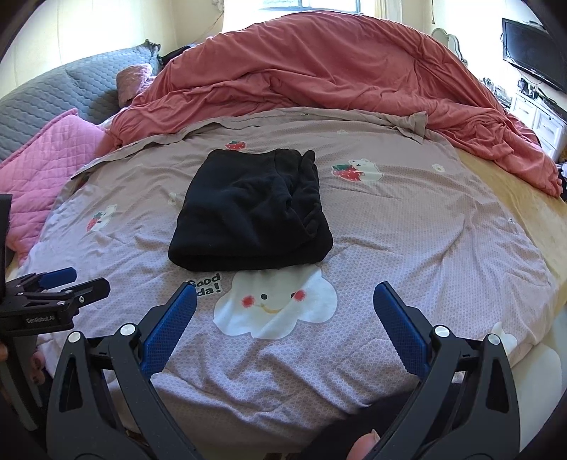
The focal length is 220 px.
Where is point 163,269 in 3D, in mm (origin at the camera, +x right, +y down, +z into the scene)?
(-167, 61, 267)

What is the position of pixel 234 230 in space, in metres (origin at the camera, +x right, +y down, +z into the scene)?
(-0.056, 0.006, 0.250)

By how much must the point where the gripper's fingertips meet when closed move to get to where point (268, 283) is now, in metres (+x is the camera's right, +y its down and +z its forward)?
(-0.018, 0.032, 0.120)

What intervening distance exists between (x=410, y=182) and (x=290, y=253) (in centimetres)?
28.3

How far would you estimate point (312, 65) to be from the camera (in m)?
0.58

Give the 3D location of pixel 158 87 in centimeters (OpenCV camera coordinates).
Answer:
(-49.9, -55.1, 63.7)

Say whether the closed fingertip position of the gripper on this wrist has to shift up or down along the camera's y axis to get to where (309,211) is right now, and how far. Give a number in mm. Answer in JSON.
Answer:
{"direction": "up", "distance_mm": 54}

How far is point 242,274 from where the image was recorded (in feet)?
0.85

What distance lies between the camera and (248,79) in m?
0.59

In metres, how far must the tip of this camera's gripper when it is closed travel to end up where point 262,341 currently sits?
0.11

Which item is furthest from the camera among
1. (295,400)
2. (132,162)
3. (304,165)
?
(132,162)

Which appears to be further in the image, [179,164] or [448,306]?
[179,164]

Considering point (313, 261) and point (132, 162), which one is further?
point (132, 162)

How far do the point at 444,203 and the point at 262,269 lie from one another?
337mm

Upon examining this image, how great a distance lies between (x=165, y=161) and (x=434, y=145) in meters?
0.76

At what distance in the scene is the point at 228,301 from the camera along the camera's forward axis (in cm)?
23.4

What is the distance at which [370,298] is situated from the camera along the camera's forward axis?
0.703 feet

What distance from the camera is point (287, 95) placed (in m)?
0.63

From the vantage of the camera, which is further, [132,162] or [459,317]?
[132,162]

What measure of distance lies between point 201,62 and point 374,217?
0.73 metres

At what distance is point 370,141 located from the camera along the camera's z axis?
0.49 m

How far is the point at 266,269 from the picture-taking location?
0.26 metres

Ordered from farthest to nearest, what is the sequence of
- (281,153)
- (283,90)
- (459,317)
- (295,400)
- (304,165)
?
(283,90) > (281,153) > (304,165) > (459,317) > (295,400)

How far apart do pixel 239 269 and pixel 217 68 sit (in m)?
0.68

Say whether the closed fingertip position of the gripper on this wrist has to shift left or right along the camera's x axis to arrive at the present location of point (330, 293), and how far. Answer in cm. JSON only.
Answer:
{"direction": "right", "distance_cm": 5.0}

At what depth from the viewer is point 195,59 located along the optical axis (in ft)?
1.82

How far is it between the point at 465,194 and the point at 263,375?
0.45 meters
